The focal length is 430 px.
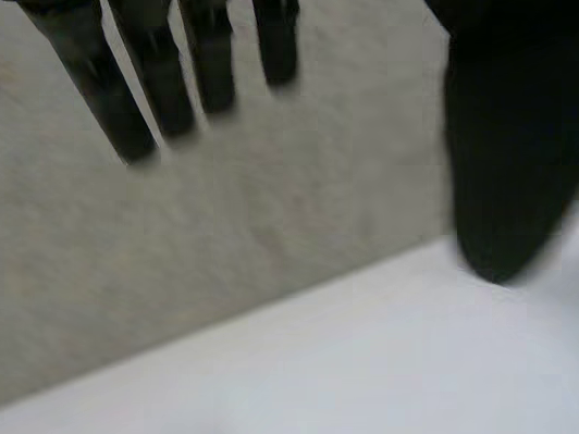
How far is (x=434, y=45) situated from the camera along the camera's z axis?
2.582ft

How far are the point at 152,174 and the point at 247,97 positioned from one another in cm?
18.6

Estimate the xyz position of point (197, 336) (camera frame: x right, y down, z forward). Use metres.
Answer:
(-0.134, 0.175, 0.620)

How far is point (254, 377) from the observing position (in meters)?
0.469

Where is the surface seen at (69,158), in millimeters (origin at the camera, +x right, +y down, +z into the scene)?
(-293, -78, 562)

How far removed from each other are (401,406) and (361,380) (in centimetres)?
5.4

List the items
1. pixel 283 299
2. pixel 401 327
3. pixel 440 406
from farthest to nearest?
pixel 283 299, pixel 401 327, pixel 440 406

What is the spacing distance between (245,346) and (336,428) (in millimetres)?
215

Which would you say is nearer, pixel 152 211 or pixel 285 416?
pixel 285 416

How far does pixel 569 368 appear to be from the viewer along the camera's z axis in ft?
1.233

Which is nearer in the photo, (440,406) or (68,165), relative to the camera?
(440,406)

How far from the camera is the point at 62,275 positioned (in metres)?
0.566

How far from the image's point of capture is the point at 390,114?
756 millimetres

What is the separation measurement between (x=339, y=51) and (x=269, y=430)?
58.1 centimetres

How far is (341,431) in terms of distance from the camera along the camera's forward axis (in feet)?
1.174

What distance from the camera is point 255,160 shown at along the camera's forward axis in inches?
26.12

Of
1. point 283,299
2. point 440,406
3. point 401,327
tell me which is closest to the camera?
point 440,406

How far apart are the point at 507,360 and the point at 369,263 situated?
0.357 m

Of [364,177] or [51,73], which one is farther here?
[364,177]

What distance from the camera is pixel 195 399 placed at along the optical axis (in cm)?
45.2

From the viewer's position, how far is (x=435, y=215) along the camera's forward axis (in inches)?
31.69

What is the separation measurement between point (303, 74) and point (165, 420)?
528 millimetres

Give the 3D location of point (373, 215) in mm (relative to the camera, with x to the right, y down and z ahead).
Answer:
(148, -2, 752)
